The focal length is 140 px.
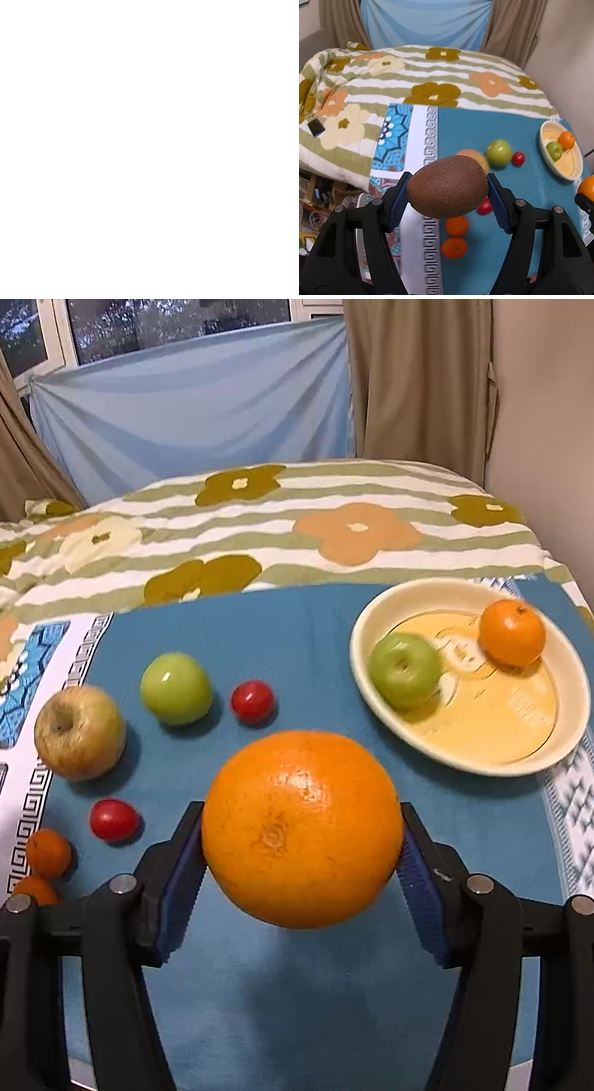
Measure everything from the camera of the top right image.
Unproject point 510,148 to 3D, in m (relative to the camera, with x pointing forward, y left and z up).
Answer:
(0.251, -0.123, -0.004)

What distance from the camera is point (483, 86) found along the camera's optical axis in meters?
0.742

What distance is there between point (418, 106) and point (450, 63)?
2.253 feet

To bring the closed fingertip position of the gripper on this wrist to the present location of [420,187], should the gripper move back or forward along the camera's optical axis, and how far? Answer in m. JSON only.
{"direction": "back", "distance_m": 0.039}

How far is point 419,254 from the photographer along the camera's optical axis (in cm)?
17.5

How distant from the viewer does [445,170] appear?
9.5 cm

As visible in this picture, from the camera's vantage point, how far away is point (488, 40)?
1.056 metres

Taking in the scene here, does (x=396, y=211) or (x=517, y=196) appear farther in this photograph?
(x=517, y=196)

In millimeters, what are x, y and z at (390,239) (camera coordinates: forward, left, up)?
(181, 93, -153)

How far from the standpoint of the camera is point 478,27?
1011 mm

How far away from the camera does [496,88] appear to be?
2.490ft

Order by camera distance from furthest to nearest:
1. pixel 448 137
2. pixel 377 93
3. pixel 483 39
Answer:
pixel 483 39 > pixel 377 93 > pixel 448 137

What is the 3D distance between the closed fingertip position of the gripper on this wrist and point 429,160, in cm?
14.1

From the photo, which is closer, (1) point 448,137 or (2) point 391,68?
(1) point 448,137

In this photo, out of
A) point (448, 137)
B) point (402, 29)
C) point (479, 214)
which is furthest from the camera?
point (402, 29)

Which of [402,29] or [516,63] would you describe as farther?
[516,63]

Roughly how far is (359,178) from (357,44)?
4.566 ft

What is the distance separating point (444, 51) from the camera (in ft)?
3.023

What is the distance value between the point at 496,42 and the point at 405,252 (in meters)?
1.563

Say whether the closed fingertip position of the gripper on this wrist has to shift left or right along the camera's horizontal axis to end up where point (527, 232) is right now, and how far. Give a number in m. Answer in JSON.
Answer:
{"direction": "right", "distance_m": 0.035}

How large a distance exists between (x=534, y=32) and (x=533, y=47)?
169 mm

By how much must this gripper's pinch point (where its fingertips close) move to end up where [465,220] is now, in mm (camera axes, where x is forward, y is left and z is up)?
(59, -25, -85)

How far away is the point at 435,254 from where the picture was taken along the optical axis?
17.9 cm

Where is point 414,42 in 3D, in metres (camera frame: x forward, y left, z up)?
(1.107, 0.334, 1.068)

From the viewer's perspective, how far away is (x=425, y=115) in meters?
0.327

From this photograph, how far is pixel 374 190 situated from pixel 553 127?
0.509 meters

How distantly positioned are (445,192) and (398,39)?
61.25 inches
